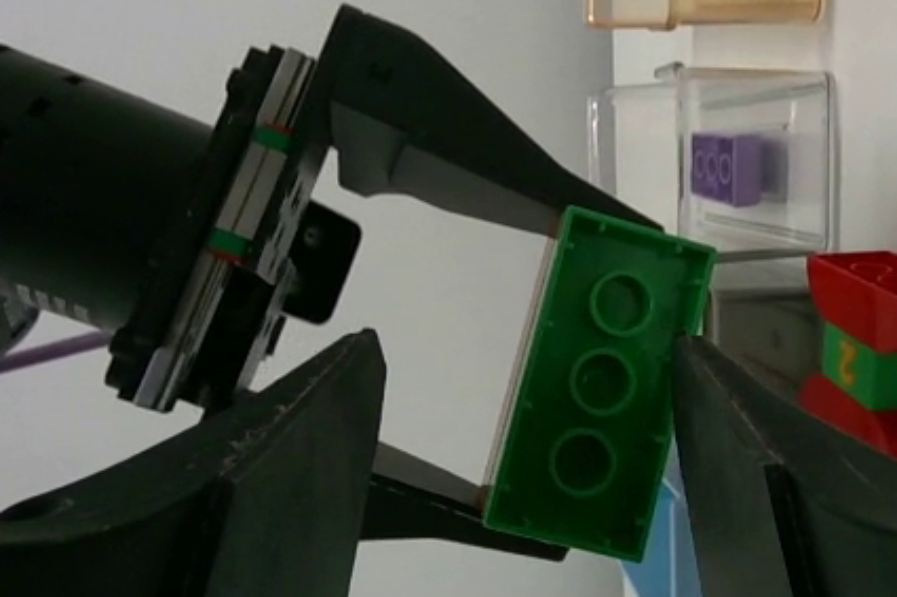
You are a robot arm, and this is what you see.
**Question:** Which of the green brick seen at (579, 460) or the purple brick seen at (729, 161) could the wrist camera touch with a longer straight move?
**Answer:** The purple brick

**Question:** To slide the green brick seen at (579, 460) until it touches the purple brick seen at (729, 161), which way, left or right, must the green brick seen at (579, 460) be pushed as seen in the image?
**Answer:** Right

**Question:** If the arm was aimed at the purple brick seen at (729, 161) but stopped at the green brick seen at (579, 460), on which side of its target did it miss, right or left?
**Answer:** Left

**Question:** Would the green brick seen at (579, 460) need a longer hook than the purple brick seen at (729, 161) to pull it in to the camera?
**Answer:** No

